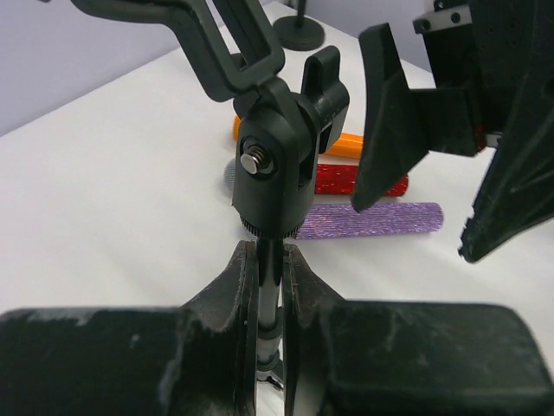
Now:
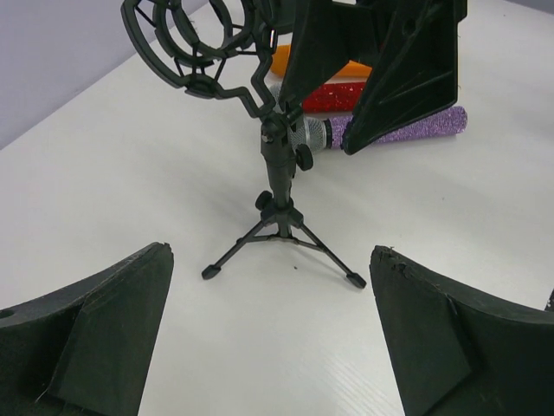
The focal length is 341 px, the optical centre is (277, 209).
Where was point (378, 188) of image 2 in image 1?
[346, 293]
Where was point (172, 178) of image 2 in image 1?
[98, 262]
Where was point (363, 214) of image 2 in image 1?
hidden
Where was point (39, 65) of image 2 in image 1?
out of view
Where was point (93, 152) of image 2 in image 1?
out of view
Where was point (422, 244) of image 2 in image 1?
hidden
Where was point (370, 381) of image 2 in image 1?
out of view
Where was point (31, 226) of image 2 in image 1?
out of view
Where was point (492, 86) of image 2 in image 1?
[464, 179]
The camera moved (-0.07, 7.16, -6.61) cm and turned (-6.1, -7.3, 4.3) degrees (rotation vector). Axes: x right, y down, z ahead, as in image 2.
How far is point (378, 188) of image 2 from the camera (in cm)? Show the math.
Same point in image 1: (346, 293)
Lens distortion: small
Corrected for the turn = (346, 293) rotated by (6.1, 7.3, -4.3) degrees = (396, 251)
Shift in y = 251 - 188 = 63 px
Pixels from centre = 251 - 209 = 42 px
Depth = (focal length * move down - pixels from centre * move ahead) / shift = (341 * 7.16 - 42 * (-6.61)) / 63 = (2441.56 - (-277.62)) / 63 = 2719.18 / 63 = 43.2 cm
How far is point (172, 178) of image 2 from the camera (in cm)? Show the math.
Same point in image 1: (98, 262)
Lens distortion: small
Corrected for the turn = (98, 262) rotated by (6.1, 7.3, -4.3) degrees = (155, 234)
Shift in y = 234 - 178 = 56 px
Pixels from centre = 234 - 209 = 25 px
Depth = (focal length * move down - pixels from centre * move ahead) / shift = (341 * 7.16 - 25 * (-6.61)) / 56 = (2441.56 - (-165.25)) / 56 = 2606.81 / 56 = 46.6 cm
